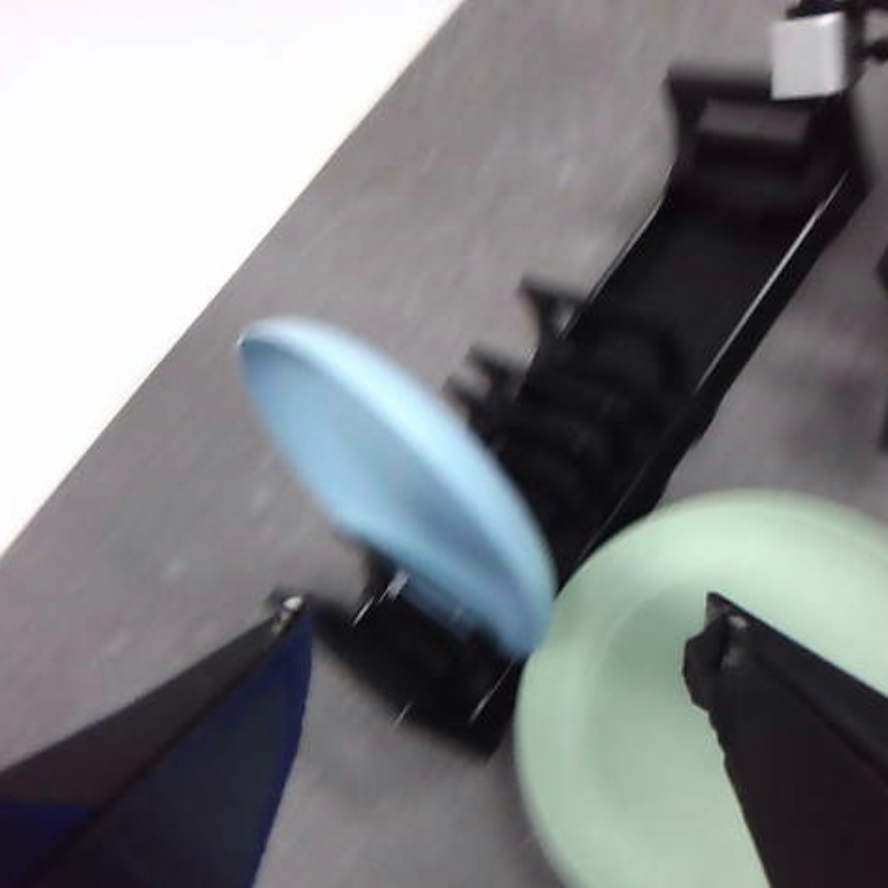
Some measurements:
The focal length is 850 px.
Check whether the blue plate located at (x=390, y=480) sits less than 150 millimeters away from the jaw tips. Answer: No.
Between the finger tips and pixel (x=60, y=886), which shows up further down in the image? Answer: Pixel (x=60, y=886).
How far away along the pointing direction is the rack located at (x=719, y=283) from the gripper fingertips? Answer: 403 millimeters.
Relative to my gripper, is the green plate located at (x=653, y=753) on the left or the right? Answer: Right.
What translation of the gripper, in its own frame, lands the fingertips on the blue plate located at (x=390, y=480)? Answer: Left: 64 millimeters, down: 106 millimeters, forward: 316 millimeters.
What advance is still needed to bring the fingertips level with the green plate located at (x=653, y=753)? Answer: 214 millimeters.
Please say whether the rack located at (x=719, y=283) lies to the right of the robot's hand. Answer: Yes.
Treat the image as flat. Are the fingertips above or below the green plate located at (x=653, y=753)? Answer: Above.
